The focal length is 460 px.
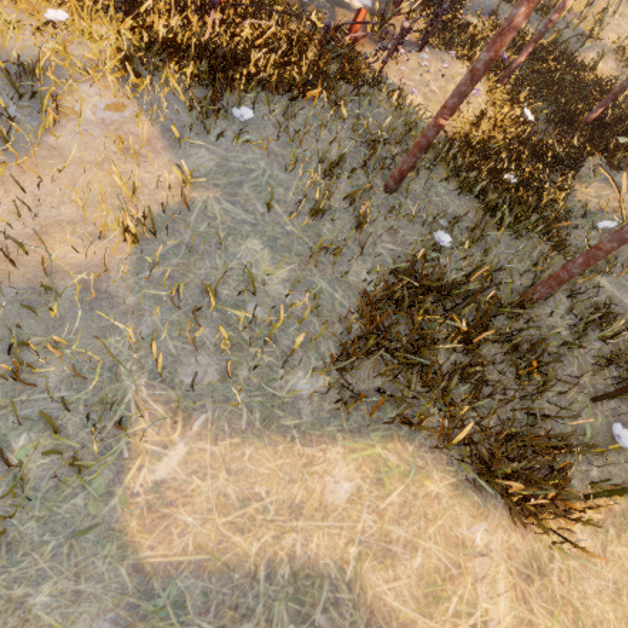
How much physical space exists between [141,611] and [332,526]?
4.81 feet

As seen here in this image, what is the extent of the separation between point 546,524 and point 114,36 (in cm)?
723

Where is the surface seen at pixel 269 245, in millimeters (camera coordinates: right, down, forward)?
(-487, -723, 4793)

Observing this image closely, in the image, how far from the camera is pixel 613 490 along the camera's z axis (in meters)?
4.42

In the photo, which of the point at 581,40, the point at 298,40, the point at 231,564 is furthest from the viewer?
the point at 581,40

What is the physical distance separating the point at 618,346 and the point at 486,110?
614 centimetres

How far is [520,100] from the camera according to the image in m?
11.5

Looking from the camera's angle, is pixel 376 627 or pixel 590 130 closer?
pixel 376 627

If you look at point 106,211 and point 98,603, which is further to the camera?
point 106,211

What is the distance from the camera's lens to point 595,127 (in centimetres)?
1167

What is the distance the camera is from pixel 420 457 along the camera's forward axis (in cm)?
413

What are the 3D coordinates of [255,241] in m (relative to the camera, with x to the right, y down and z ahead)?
(-0.64, -0.77, 4.77)

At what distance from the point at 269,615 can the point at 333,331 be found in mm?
2389

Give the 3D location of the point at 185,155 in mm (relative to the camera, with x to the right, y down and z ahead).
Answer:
(-1515, -1847, 5199)

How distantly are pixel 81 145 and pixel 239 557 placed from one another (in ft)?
14.4

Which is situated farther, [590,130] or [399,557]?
[590,130]

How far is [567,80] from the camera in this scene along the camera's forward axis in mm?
13499

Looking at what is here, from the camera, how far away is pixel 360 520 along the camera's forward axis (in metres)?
3.66

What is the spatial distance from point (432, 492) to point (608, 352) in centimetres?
340

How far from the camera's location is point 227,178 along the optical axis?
516 cm

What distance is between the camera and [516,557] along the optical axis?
4.04m

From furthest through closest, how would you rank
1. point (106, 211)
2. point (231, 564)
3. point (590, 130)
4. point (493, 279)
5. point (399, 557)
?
point (590, 130)
point (493, 279)
point (106, 211)
point (399, 557)
point (231, 564)

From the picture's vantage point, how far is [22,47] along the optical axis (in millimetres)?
5085
